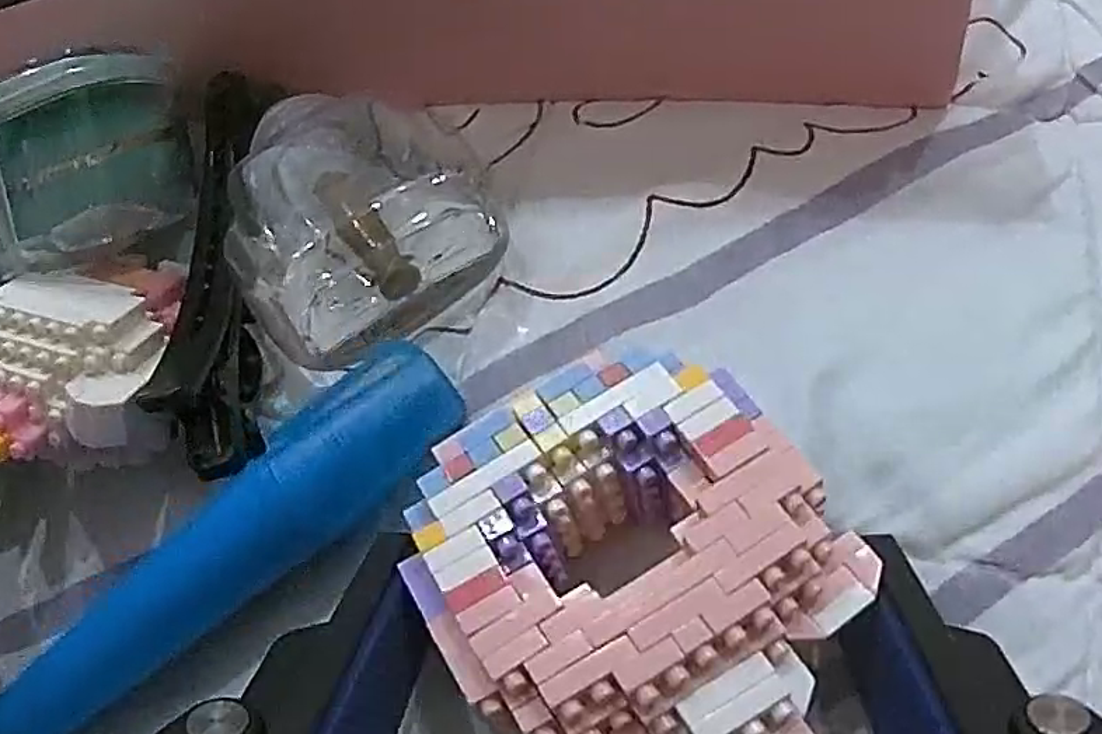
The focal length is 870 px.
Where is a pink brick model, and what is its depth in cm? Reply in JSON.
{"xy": [682, 664], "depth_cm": 8.9}
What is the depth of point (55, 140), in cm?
12.3
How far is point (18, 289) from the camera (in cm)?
12.6
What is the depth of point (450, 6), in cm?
15.4
